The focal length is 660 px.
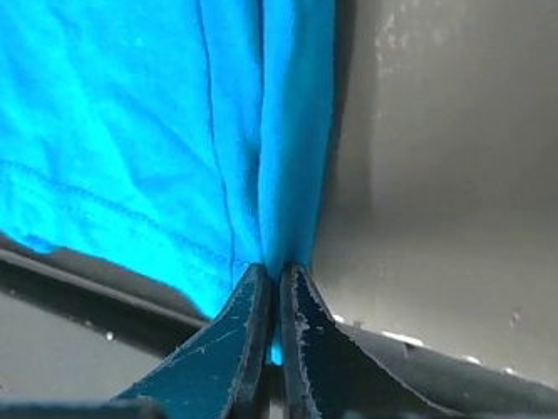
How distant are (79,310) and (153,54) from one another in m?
0.140

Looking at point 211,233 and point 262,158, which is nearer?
point 262,158

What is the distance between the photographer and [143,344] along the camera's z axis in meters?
0.230

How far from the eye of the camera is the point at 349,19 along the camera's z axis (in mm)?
117

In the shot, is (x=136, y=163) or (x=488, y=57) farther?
(x=136, y=163)

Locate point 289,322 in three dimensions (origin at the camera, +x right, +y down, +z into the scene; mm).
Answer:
(2, 18, 107)

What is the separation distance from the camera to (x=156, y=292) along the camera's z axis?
0.749 feet

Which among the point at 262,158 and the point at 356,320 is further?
the point at 356,320

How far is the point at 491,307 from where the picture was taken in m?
0.133

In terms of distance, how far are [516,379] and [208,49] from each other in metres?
0.094

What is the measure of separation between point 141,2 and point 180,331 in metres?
0.126

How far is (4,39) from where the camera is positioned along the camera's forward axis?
162 millimetres

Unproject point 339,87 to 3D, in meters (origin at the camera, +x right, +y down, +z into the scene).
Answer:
(0.012, -0.024, 0.127)

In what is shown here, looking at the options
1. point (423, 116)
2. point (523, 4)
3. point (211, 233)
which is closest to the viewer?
point (523, 4)

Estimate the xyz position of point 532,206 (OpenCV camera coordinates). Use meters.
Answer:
(0.045, 0.000, 0.116)

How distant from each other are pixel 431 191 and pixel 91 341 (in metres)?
0.164

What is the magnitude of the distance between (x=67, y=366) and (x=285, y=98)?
191 mm

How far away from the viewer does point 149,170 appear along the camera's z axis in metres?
0.155

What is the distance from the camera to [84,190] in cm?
17.4

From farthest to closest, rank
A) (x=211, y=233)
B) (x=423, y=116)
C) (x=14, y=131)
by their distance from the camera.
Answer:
(x=14, y=131) > (x=211, y=233) > (x=423, y=116)

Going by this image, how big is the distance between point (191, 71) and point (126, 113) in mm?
24

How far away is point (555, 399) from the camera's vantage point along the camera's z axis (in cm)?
13.6

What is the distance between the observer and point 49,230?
0.190m
